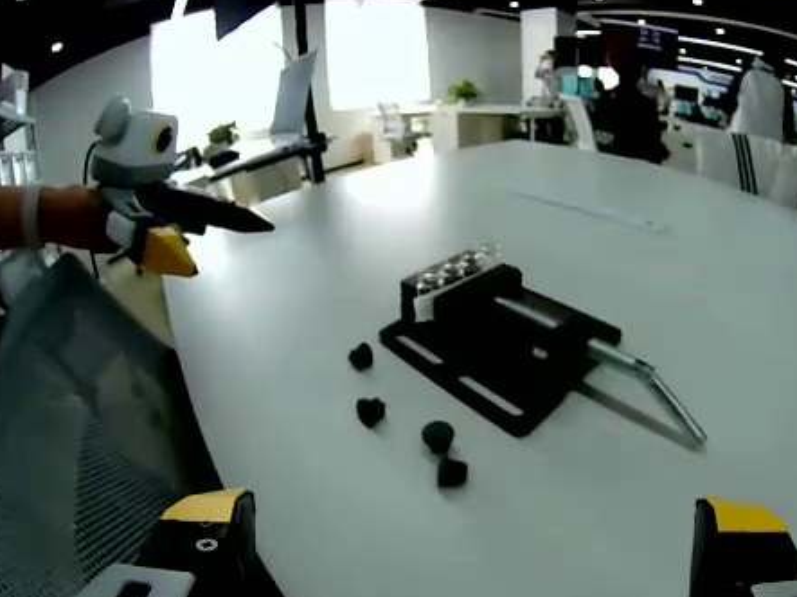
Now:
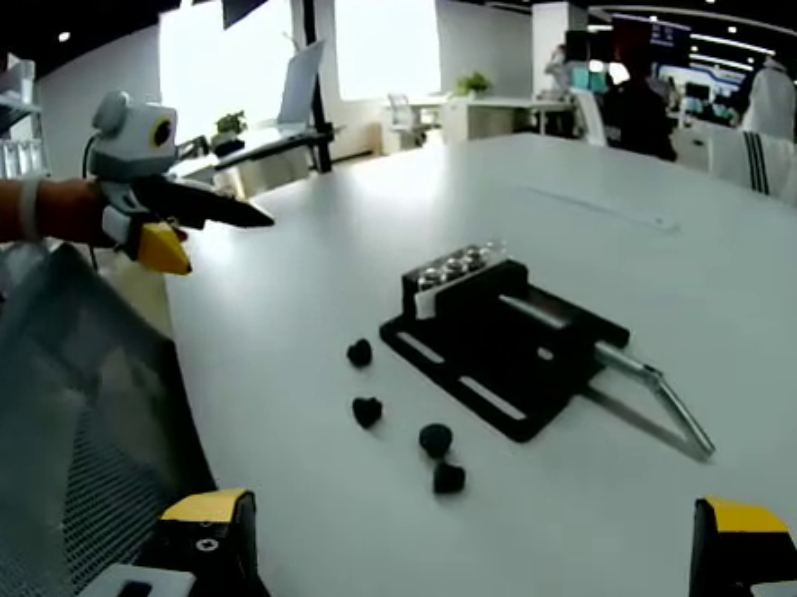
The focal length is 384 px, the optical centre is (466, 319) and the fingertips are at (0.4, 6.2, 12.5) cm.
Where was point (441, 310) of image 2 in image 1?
[439, 313]
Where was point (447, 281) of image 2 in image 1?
[444, 285]
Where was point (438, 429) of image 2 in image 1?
[440, 426]
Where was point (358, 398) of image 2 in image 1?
[362, 399]
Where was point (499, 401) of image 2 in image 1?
[497, 399]
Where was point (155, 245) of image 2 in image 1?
[160, 249]
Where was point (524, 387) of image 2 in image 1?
[520, 385]
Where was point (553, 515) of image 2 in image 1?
[552, 506]
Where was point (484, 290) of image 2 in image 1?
[480, 293]
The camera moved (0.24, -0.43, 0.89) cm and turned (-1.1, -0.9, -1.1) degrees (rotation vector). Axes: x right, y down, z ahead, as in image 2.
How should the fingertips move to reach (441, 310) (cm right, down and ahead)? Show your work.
In image 1: (439, 313)
Lens distortion: small
Corrected for the turn = (439, 313) rotated by (1.1, 0.9, 1.1) degrees = (445, 305)
Parallax in y = 305 - 310 = -5 px, too small to triangulate
Depth ≈ 26.9 cm
Right of the camera = (x - centre x) * depth / focal length = (441 - 466) * 26.9 / 384 = -1.8 cm
Down from the camera = (y - centre y) * depth / focal length = (310 - 319) * 26.9 / 384 = -0.6 cm
Offset = (right, down, depth) - fingertips = (-1.8, -0.6, 26.9) - (0.4, 6.2, 12.5) = (-2.2, -6.8, 14.4) cm
Between the fingers? no
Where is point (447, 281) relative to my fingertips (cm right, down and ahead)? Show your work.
In image 1: (444, 285)
Lens distortion: small
Corrected for the turn = (444, 285) rotated by (1.1, 0.9, 1.1) degrees = (451, 277)
Parallax in x = 451 - 447 = 4 px, too small to triangulate
Depth ≈ 27.9 cm
Right of the camera = (x - centre x) * depth / focal length = (447 - 466) * 27.9 / 384 = -1.4 cm
Down from the camera = (y - centre y) * depth / focal length = (281 - 319) * 27.9 / 384 = -2.8 cm
Offset = (right, down, depth) - fingertips = (-1.4, -2.8, 27.9) - (0.4, 6.2, 12.5) = (-1.8, -9.0, 15.4) cm
Between the fingers? no
